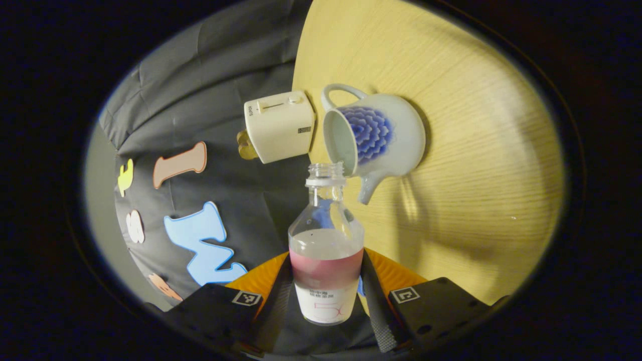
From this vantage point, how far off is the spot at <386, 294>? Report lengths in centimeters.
6.8 cm
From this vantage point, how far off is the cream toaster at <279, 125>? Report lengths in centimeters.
31.7 cm
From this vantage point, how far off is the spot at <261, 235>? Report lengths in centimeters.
49.0 cm
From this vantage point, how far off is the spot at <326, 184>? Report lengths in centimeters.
11.0 cm
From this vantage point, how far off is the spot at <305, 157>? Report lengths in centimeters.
57.8 cm
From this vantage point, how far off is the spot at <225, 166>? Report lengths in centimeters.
49.9 cm
